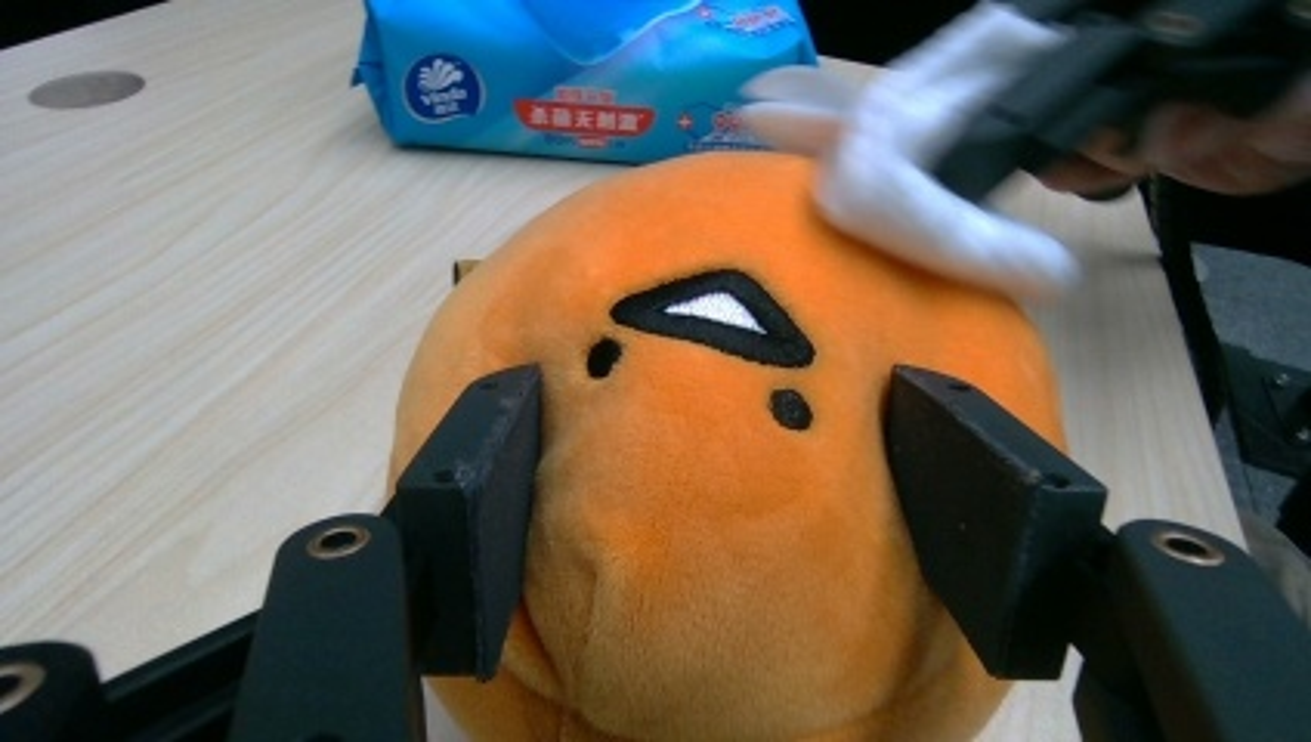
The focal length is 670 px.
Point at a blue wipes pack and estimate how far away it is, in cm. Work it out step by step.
Location: (551, 78)
Edge pixels: (354, 81), (743, 81)
Apparent size = 743 - 354 = 389 px
Real size ~ 17.1 cm
Distance = focal length * real size / apparent size = 670 * 17.1 / 389 = 29.5 cm
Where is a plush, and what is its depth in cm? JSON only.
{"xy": [731, 616], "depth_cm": 7.7}
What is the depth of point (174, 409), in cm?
19.6
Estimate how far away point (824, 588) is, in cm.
8.0
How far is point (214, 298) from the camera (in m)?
0.233
